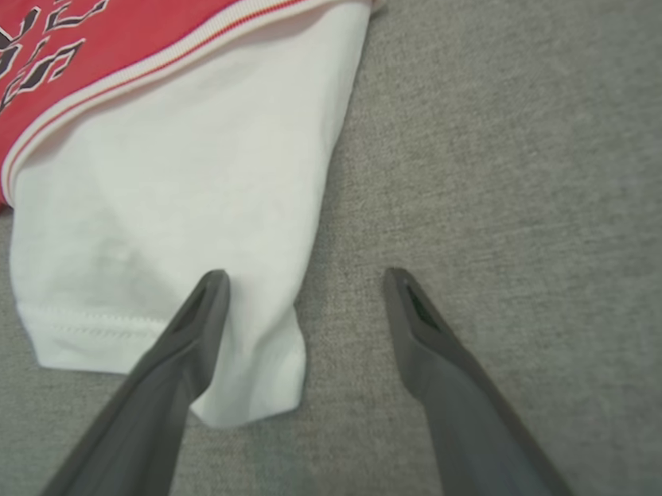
1. Between the point at column 206, row 282 and the point at column 53, row 422, how far is it?
1) 0.033 metres
2) 0.020 metres
3) 0.088 metres
4) 0.053 metres
3) 0.088 metres
2. How far is the point at column 512, row 271 to the point at column 444, row 200?
1) 0.022 metres
2) 0.041 metres
1) 0.022 metres
3. Estimate the distance from the camera to the point at column 558, row 16.
1) 0.058 metres
2) 0.102 metres
3) 0.033 metres
2) 0.102 metres
